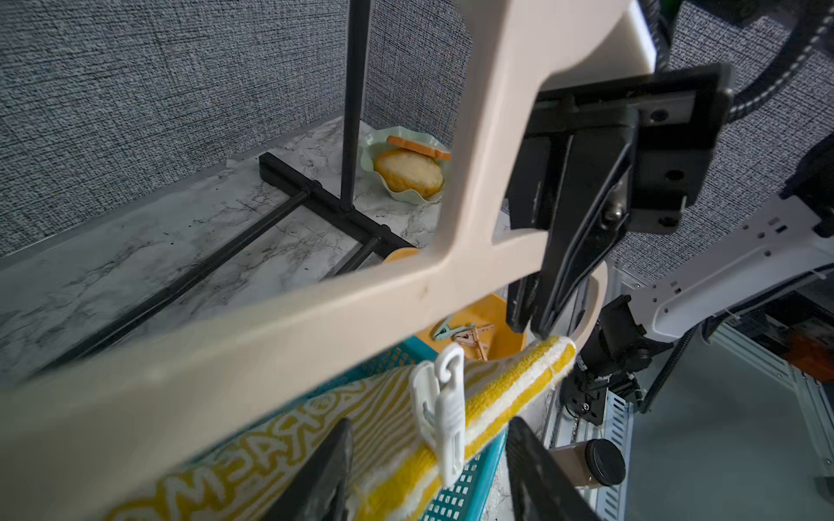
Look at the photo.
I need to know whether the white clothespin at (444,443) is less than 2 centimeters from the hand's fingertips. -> yes
